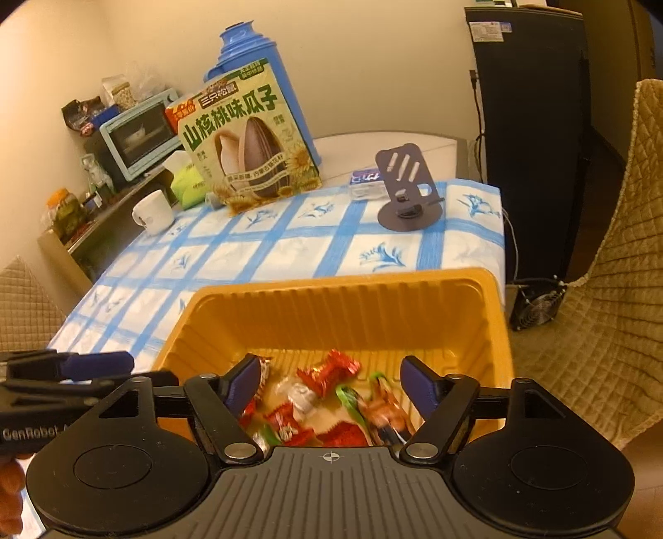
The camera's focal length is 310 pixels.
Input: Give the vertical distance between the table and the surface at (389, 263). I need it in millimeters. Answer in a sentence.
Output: Its height is 0mm.
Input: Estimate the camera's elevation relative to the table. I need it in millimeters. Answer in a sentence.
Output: It's 229mm up.
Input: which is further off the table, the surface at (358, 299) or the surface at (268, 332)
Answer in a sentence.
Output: It's the surface at (358, 299).
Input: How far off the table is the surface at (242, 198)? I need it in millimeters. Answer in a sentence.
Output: Its height is 29mm.
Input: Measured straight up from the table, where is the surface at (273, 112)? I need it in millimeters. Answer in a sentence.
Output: It's 161mm up.
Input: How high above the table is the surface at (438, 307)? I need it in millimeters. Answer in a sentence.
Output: Its height is 44mm.
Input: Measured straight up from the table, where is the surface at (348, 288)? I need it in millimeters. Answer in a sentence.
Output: It's 63mm up.
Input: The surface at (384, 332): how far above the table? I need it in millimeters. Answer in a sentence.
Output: It's 21mm up.
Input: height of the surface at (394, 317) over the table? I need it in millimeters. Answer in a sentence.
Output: Its height is 36mm.
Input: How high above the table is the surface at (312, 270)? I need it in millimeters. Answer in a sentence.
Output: It's 0mm up.
